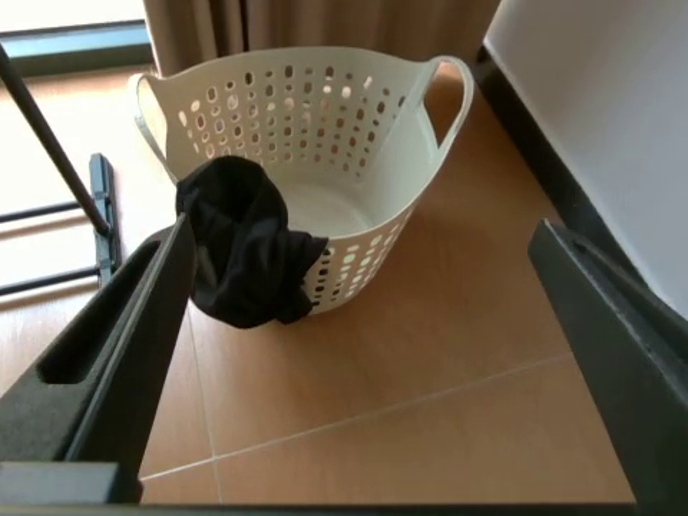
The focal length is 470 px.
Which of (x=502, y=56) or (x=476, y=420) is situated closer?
(x=476, y=420)

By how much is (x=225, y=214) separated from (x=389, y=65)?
15.15 inches

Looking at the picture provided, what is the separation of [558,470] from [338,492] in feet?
1.162

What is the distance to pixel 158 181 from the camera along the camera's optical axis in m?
0.930

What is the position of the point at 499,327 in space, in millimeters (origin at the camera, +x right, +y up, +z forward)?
(294, -132, 884)

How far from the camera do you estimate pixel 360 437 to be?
734 millimetres

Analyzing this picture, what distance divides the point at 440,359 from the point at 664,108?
1.855 ft

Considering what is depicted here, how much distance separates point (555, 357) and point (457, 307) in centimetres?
19.6

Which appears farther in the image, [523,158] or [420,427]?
[523,158]

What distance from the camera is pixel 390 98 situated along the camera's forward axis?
80.1 centimetres

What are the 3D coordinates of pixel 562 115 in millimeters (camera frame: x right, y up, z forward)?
(460, 300, 983)

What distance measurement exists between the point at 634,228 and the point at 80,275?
102.0 centimetres

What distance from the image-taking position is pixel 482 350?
852mm

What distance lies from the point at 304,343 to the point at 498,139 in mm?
760

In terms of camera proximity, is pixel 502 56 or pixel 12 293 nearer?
pixel 12 293

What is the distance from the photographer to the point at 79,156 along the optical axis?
0.928m

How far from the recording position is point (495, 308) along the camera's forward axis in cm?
90.7

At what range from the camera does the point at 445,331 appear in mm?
868

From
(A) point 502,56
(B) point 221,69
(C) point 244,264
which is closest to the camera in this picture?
(C) point 244,264

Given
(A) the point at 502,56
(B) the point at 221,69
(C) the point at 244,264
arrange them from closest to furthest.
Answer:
1. (C) the point at 244,264
2. (B) the point at 221,69
3. (A) the point at 502,56

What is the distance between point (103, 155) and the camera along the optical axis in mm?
946

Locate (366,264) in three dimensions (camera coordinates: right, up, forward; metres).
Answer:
(0.034, -0.010, 0.718)

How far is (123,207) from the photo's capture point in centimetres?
88.6
